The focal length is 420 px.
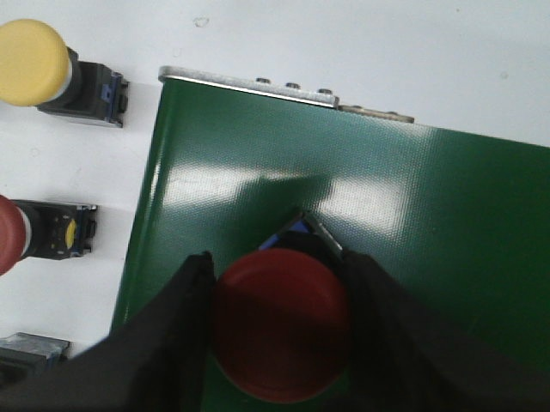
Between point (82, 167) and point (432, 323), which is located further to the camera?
point (82, 167)

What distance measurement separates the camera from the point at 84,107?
21.9 centimetres

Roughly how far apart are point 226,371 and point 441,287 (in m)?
0.107

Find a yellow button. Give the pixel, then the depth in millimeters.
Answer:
(34, 64), 182 millimeters

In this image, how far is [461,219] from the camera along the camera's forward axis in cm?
17.7

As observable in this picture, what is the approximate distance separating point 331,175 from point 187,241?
6.8cm

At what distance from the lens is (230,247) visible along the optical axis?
7.12 inches

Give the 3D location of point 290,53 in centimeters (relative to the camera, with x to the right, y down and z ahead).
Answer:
(0.9, -8.0, 25.4)

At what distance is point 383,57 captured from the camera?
0.252 metres

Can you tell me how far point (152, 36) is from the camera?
257 millimetres

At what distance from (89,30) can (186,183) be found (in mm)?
142

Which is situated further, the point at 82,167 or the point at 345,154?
the point at 82,167

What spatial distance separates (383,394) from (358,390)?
0.73 inches

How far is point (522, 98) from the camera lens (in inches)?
9.73

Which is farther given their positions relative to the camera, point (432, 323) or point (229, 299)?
point (229, 299)

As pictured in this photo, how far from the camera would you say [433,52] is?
25.1 cm

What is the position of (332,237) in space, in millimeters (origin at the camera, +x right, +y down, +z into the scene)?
(22, 19, 162)

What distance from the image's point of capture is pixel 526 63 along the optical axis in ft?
0.814
